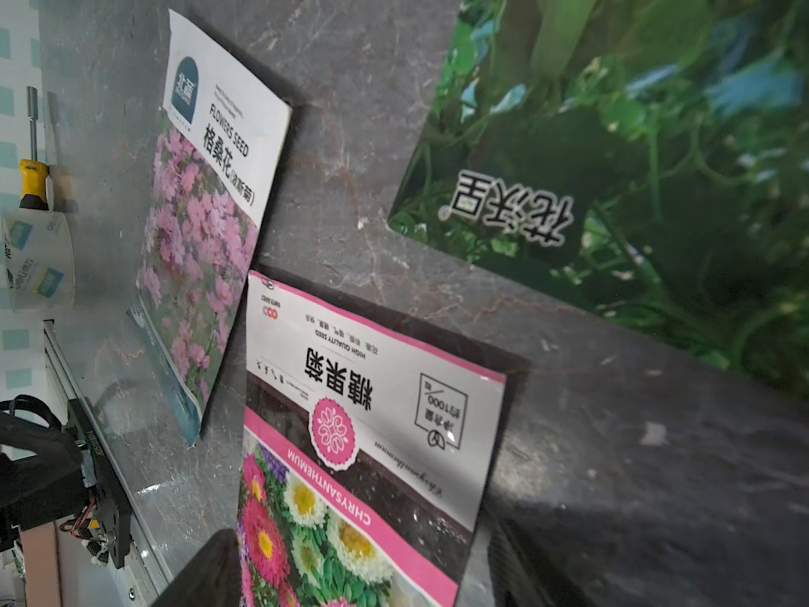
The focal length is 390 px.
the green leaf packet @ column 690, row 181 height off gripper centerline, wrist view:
Up: 3 inches
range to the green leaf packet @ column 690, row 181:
3 inches
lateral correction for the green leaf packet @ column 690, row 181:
Right
